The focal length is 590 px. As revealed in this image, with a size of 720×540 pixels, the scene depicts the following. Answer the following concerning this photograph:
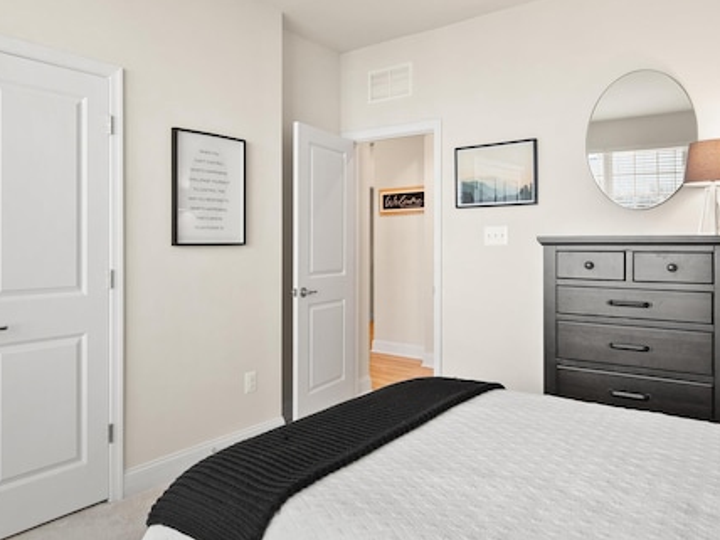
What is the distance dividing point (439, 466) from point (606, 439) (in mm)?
546

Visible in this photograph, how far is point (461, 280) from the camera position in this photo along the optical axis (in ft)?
12.5

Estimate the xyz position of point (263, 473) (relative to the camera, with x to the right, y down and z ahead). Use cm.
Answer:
(-24, 50, 150)

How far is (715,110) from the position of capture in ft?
9.41

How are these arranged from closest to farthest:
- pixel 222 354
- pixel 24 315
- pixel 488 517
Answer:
pixel 488 517 < pixel 24 315 < pixel 222 354

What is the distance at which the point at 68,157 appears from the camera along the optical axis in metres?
2.59

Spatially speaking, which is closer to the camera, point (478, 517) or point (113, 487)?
point (478, 517)

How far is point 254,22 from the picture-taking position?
342 cm

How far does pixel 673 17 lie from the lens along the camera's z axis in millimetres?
2953

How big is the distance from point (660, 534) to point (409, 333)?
5183mm

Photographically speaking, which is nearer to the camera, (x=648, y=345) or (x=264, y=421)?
(x=648, y=345)

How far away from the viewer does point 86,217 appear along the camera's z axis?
2679mm

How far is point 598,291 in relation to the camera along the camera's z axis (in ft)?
9.19

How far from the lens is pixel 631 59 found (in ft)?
10.2

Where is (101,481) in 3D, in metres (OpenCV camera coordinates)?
(-1.19, 0.97, 2.83)

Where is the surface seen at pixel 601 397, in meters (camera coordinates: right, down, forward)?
(1.12, 0.59, 2.78)

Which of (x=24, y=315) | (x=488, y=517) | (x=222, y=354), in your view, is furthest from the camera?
(x=222, y=354)

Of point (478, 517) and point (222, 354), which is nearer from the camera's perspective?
point (478, 517)

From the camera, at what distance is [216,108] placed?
10.7 ft

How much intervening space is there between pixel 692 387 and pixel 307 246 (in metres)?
2.26

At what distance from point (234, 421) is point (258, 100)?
6.23ft

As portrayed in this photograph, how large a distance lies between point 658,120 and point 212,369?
2749 millimetres

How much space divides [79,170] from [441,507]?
2176 millimetres
